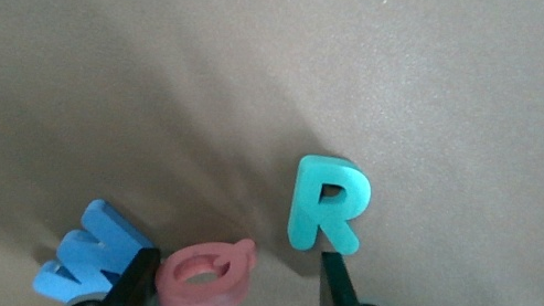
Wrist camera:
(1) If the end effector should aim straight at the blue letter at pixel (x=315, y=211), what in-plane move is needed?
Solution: 26mm to the right, then 33mm up
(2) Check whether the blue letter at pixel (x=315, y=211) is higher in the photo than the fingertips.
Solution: yes
